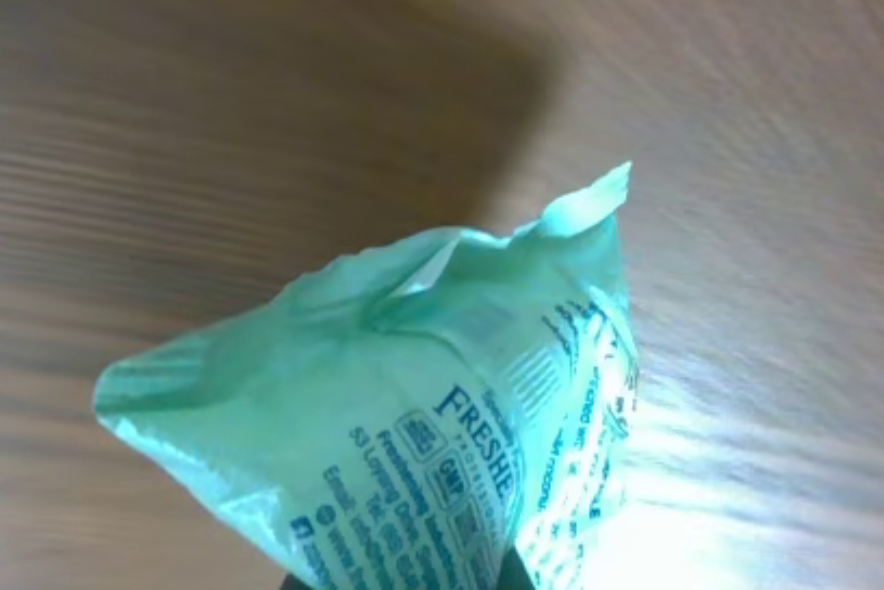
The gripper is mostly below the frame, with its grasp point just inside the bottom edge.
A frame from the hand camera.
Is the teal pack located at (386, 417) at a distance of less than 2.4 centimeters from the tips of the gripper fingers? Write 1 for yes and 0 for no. 0
